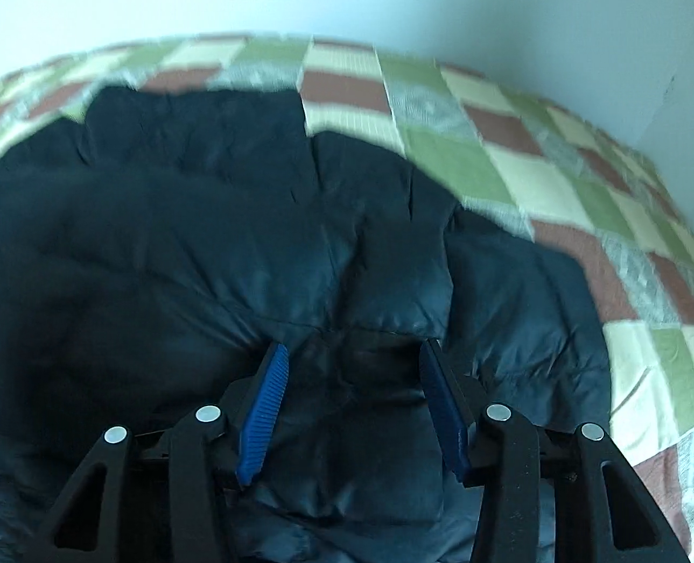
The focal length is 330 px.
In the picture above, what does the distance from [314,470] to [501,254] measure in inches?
5.38

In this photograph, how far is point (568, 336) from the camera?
138 mm

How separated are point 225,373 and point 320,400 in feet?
0.120

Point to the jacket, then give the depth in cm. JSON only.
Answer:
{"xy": [162, 258], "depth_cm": 13.2}

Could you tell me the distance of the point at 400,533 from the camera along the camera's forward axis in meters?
0.090

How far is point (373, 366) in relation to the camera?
0.406 ft

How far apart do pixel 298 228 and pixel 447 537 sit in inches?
5.81

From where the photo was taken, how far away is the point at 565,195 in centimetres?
27.8

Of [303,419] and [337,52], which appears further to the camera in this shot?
[337,52]

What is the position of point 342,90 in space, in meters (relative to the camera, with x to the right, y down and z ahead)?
(-0.006, -0.203, 0.310)

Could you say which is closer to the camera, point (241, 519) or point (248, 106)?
point (241, 519)

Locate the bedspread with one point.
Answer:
(674, 355)

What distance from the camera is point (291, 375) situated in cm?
11.9

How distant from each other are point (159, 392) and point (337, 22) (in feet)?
1.876

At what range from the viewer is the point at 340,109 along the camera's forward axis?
0.930 ft

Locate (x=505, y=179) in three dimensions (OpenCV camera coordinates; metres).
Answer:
(0.145, -0.092, 0.267)

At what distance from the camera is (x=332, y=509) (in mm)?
93

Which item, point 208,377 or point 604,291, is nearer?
point 208,377

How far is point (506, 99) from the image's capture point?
40.7cm
